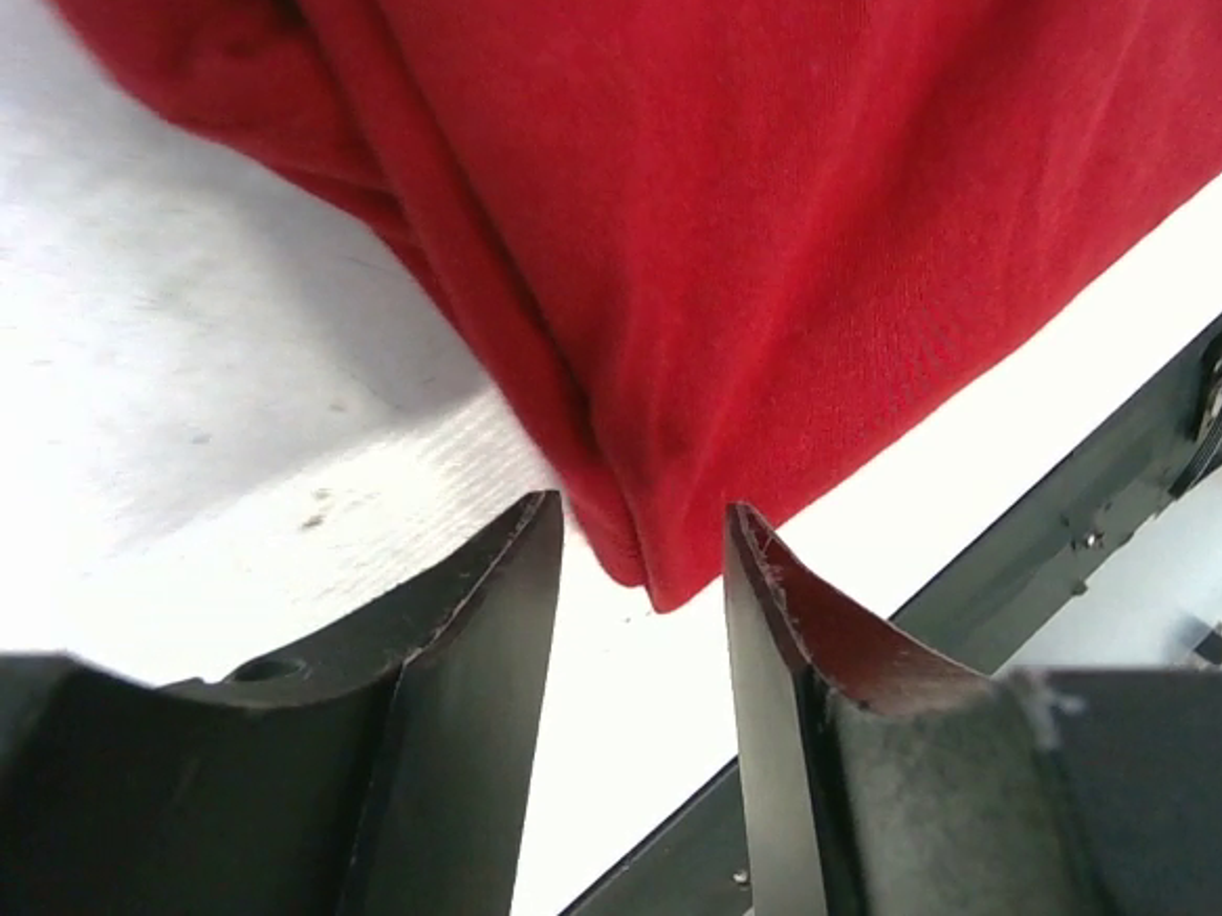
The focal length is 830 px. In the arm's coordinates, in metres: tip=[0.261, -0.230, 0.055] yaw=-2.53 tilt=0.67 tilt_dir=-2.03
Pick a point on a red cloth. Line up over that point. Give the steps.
Red cloth: at (797, 162)
Where the gripper would land: (591, 469)
Gap right in the image ≈ 0.040 m
Gap up in the image ≈ 0.055 m
Image right, in the arm's axes = (cos(yaw), sin(yaw)) = (cos(-2.53), sin(-2.53)) = (-0.819, -0.574)
Image up, in the arm's axes = (-sin(yaw), cos(yaw)) = (0.574, -0.819)
Move = gap right × image right + gap up × image up = 0.040 × (-0.819, -0.574) + 0.055 × (0.574, -0.819) = (-0.001, -0.068) m
New position = tip + move = (0.261, -0.230) + (-0.001, -0.068) = (0.260, -0.298) m
Length of the move = √((-0.001)² + (-0.068)²) = 0.068 m
Already lined up (within 0.02 m)? 0.068 ≥ 0.02, so no
